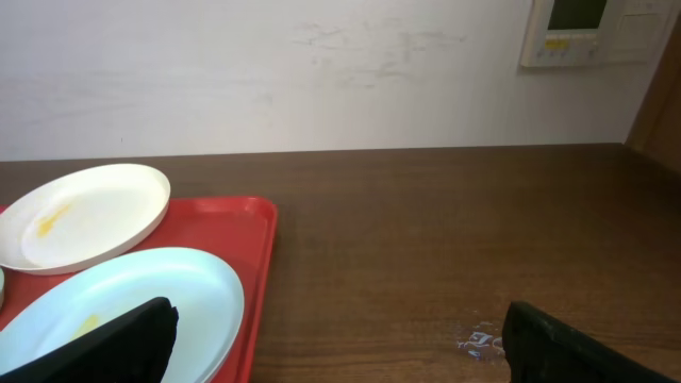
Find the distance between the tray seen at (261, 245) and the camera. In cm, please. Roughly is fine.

Looks like 39cm.

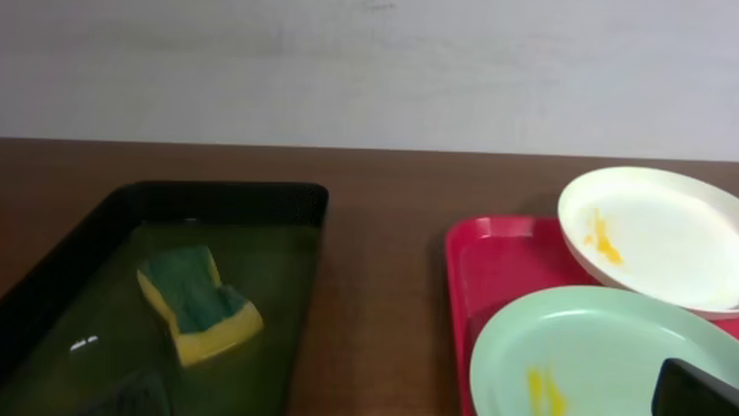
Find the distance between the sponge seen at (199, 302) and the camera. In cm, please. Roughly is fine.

Looks like 34cm.

